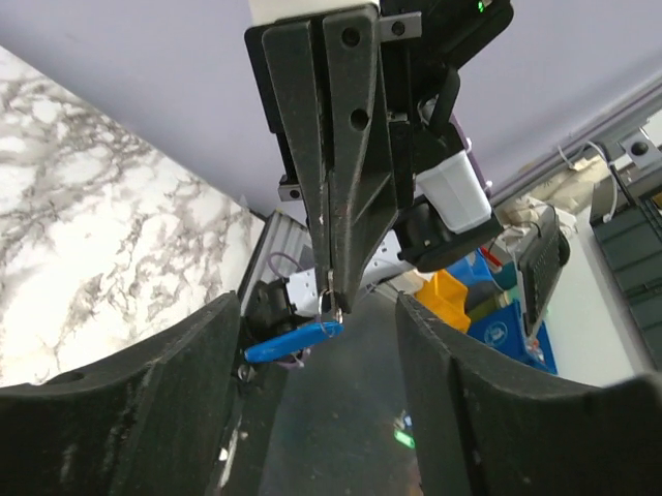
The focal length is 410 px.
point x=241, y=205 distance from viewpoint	35.1 inches
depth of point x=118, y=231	26.3 inches
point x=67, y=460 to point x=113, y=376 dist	0.8 inches
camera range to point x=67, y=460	2.2 inches
